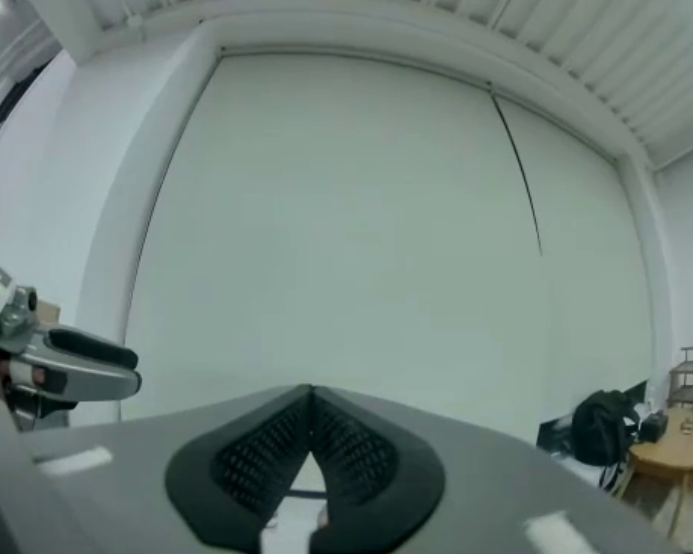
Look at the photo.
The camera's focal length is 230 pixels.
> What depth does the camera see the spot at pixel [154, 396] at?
Its depth is about 22.3 in.
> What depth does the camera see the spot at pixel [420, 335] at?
Its depth is about 29.8 in.
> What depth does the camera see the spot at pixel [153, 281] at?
Its depth is about 25.2 in.
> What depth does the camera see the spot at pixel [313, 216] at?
Its depth is about 30.4 in.
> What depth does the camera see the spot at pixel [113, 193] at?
Its depth is about 19.6 in.
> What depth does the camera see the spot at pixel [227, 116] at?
Its depth is about 31.8 in.
